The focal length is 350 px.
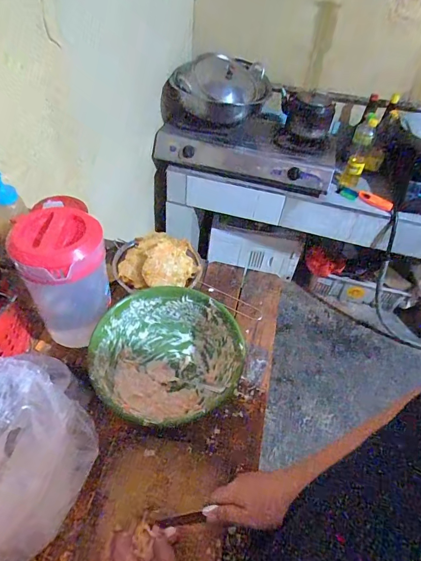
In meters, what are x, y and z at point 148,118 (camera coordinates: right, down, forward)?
(-0.245, -0.635, 1.385)

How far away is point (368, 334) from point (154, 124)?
1.355m

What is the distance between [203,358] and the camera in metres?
0.637

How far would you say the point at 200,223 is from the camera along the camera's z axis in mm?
1652

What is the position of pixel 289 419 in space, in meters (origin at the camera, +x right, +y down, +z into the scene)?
(0.298, 0.526, 1.328)

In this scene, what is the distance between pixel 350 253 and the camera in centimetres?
165.5

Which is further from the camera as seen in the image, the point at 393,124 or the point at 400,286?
the point at 400,286

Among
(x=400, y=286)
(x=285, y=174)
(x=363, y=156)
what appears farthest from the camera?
(x=400, y=286)

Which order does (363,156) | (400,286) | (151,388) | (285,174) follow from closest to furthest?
(151,388), (285,174), (363,156), (400,286)

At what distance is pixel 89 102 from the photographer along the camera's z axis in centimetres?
137.2

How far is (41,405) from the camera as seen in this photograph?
1.353 feet

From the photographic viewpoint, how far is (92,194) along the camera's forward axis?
156.8 cm

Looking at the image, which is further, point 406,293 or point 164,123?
point 406,293

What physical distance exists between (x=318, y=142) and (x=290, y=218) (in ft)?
1.210

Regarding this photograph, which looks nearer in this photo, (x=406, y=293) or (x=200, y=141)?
(x=200, y=141)

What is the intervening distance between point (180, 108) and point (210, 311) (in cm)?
103.6

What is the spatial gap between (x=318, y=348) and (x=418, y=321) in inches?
22.42

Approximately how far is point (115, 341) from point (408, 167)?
1.442m

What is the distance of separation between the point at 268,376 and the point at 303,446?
2.662ft

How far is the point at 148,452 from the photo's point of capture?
0.516 m

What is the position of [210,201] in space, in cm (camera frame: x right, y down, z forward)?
(-0.2, -33.5, 148.9)

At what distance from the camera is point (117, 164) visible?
5.020 feet

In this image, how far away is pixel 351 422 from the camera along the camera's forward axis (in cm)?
138.5
